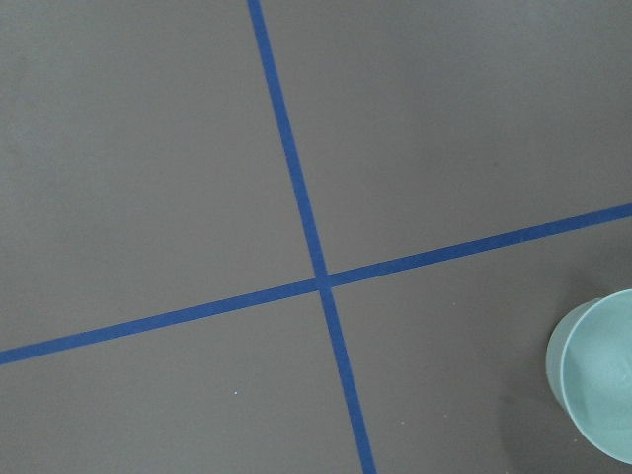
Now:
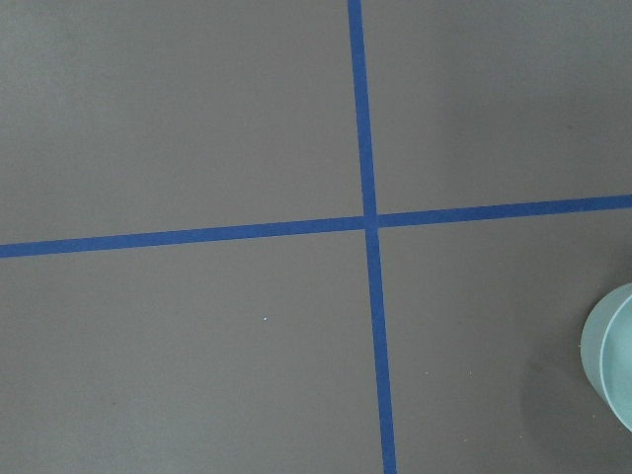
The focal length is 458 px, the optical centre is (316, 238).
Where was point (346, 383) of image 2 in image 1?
[324, 446]
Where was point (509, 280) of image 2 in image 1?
[465, 319]
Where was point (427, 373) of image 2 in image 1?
[402, 423]
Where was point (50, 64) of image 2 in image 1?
[2, 181]
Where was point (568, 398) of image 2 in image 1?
[545, 426]
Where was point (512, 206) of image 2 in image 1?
[455, 247]
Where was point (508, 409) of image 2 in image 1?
[488, 447]
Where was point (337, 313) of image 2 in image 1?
[304, 377]
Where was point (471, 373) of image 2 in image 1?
[445, 416]
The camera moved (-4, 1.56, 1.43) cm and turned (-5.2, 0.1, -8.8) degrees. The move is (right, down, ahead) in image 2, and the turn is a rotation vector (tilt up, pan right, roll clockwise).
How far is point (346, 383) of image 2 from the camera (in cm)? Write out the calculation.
Same point in image 1: (324, 446)
Lens distortion: small
Corrected for the turn = (324, 446) rotated by (5.2, -0.1, 8.8) degrees = (295, 397)
Disparity in x = 295 − 346 = -51 px
Pixels from centre = 295 − 316 = -21 px
Depth = (focal length × move right − pixels from centre × move ahead) ÷ disparity = (458 × (-4) − (-21) × 1.43) ÷ (-51) = (-1832 − (-30.03)) ÷ (-51) = -1801.97 ÷ (-51) = 35.3 cm
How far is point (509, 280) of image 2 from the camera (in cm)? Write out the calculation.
Same point in image 1: (465, 319)
Lens distortion: small
Corrected for the turn = (465, 319) rotated by (5.2, -0.1, 8.8) degrees = (451, 298)
Disparity in x = 451 − 509 = -58 px
Pixels from centre = 451 − 316 = 135 px
Depth = (focal length × move right − pixels from centre × move ahead) ÷ disparity = (458 × (-4) − 135 × 1.43) ÷ (-58) = (-1832 − 193.05) ÷ (-58) = -2025.05 ÷ (-58) = 34.9 cm
